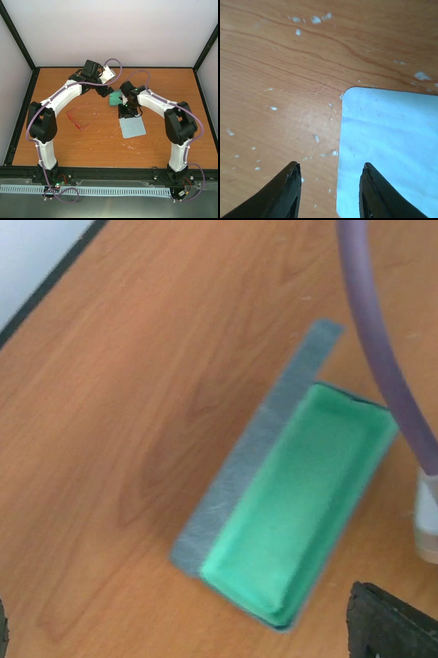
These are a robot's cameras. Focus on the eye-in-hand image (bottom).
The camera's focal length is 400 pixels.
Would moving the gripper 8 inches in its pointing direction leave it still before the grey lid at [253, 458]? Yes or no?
no
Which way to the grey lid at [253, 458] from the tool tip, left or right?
right
